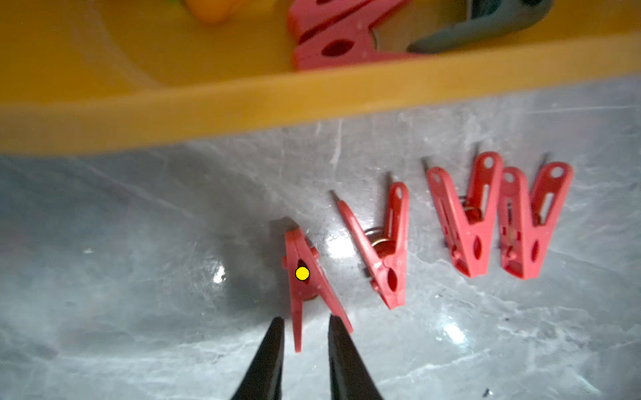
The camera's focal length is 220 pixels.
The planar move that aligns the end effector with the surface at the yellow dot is 0.004 m to the left and 0.016 m up.
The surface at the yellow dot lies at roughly 0.099 m from the camera.
